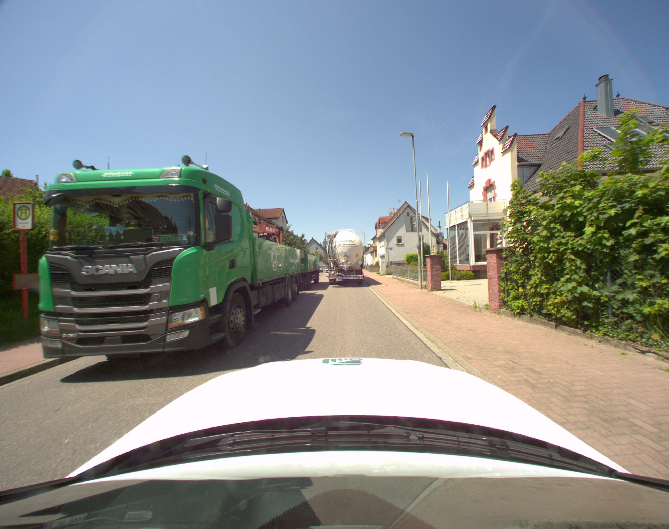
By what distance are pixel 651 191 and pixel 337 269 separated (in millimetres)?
14078

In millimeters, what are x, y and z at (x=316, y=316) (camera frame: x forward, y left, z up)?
(7316, 668, -1552)

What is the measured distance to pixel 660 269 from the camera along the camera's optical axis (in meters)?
3.44

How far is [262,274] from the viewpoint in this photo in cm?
642

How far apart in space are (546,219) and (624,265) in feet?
4.84

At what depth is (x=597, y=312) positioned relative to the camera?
4338mm

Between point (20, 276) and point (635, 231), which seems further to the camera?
point (20, 276)

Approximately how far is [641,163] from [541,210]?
1.62m

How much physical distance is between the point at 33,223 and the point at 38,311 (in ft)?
6.85

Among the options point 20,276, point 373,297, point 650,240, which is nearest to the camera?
point 650,240

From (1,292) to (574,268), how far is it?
1224 cm

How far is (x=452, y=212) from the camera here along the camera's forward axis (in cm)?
2068

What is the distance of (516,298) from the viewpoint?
6.05m

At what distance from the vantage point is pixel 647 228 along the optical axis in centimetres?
359

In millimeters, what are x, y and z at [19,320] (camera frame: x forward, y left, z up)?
(5472, 6995, -1243)

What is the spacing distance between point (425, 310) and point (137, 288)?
7063 mm

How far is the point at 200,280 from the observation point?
162 inches

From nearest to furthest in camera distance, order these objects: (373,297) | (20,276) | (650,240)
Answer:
(650,240), (20,276), (373,297)

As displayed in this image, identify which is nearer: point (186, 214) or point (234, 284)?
point (234, 284)

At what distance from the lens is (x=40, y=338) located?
5497 millimetres

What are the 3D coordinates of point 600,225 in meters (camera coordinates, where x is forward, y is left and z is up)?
(4.19, -4.38, 0.63)

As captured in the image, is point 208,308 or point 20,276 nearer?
point 208,308

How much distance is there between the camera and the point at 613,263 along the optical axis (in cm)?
405
